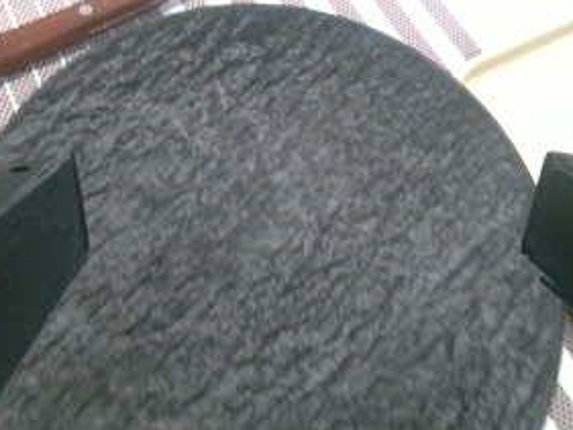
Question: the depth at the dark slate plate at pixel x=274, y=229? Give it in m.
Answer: 0.170 m

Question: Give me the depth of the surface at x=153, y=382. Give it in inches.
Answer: 5.7 in

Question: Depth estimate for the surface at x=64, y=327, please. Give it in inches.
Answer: 5.8 in

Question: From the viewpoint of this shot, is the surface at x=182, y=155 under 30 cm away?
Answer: yes

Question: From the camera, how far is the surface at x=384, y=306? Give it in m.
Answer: 0.163 m

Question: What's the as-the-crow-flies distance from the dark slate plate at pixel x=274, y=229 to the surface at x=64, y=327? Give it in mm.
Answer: 80 mm

